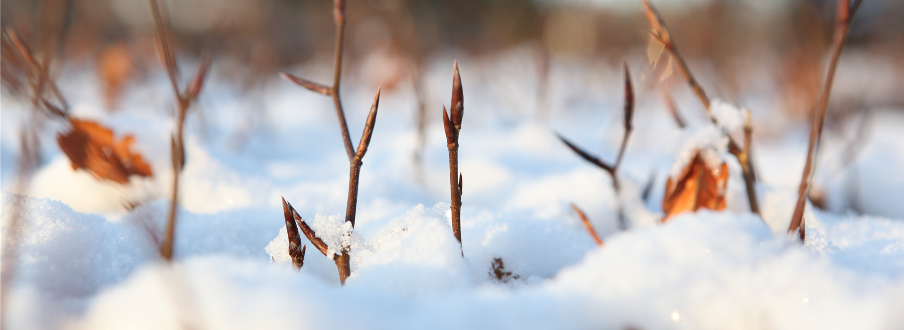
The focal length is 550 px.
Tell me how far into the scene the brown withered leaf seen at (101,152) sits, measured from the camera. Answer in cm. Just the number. 23.1
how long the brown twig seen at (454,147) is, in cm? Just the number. 5.1
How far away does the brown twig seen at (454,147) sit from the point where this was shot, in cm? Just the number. 14.6
